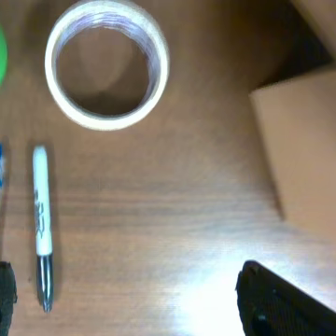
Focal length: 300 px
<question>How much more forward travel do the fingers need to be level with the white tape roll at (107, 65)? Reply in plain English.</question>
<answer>The gripper's remaining advance to be level with the white tape roll at (107, 65) is 18.6 cm.</answer>
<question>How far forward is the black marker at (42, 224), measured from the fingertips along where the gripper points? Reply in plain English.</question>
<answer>The black marker at (42, 224) lies ahead of the gripper tips, along the gripper axis, by 12.4 cm.</answer>
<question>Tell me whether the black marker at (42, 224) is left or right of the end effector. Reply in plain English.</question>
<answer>Horizontally, the black marker at (42, 224) is offset from the gripper to the left.</answer>
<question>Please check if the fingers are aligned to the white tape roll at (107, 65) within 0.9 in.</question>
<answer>No.</answer>
